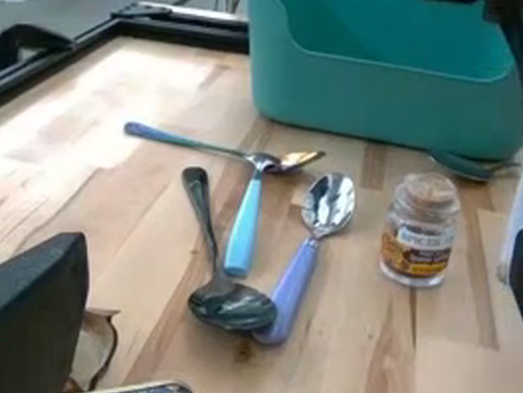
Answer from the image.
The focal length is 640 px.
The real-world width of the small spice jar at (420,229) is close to 1.5 inches.
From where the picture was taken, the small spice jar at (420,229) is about 14.1 inches away.
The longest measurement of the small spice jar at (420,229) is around 2.5 inches.
